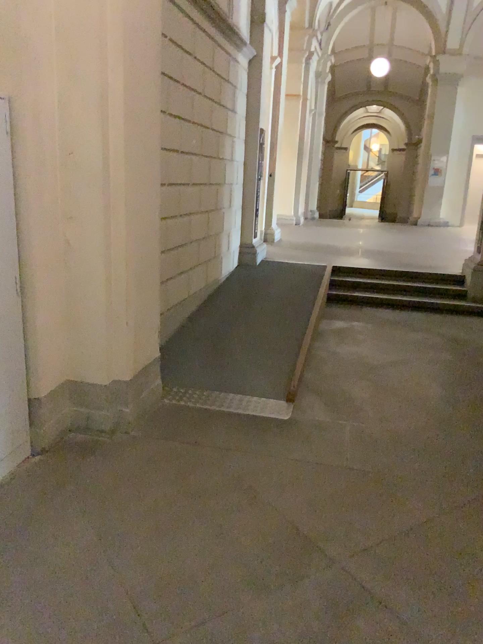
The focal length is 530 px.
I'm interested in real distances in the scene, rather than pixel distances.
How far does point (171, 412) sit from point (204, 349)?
3.45 feet

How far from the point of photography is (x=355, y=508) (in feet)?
8.73

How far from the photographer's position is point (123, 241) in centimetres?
313

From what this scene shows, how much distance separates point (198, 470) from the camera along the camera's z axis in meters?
2.95

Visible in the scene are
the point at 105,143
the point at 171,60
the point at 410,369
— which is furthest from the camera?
the point at 410,369

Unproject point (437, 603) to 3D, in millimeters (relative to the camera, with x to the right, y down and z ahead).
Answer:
(772, 1131, 2094)

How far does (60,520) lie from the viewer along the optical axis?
2.44 meters

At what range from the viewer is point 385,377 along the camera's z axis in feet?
14.7

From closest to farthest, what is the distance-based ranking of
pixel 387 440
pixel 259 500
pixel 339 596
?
pixel 339 596, pixel 259 500, pixel 387 440

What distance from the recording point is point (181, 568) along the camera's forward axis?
7.23 feet

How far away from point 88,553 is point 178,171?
134 inches

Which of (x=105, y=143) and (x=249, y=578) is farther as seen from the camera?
(x=105, y=143)

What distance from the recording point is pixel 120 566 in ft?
7.20

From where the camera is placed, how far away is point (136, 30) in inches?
112

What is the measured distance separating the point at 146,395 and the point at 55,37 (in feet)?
7.26

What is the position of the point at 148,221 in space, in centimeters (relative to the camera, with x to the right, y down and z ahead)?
(-56, -57, 324)

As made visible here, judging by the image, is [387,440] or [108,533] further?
[387,440]

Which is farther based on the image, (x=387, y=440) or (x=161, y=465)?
(x=387, y=440)

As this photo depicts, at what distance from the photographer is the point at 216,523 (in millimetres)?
2502

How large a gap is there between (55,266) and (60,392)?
732mm

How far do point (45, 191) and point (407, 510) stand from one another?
249 cm

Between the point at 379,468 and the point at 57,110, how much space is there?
2.63 meters

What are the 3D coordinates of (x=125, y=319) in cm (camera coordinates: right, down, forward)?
(-70, 3, 328)
